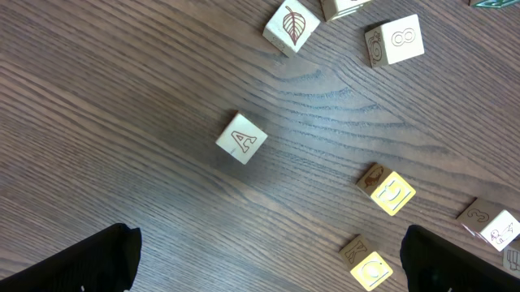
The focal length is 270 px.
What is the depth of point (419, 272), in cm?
8.3
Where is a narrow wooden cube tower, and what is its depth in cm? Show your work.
Position in the image: (369, 268)
Edges: (352, 274), (377, 252)
Size in the image = √((377 - 352)² + (274 - 252)²) = 33 px
True size ≈ 3.0 cm
Distance from the camera = focal length · true size / size in the image = 270 · 3.0 / 33 = 24.5 cm
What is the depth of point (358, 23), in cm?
22.5
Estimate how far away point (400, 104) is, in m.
0.240
